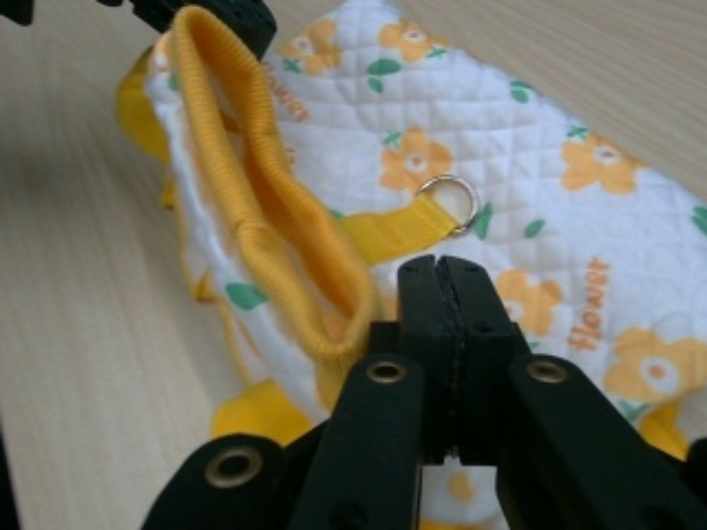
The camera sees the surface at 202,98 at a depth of 11.4 cm.
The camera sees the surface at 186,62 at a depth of 11.5 cm.
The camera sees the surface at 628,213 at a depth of 14.3 cm.
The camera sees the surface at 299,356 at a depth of 9.6 cm.
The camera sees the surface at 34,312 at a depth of 19.8 cm.
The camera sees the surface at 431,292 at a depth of 8.2 cm.
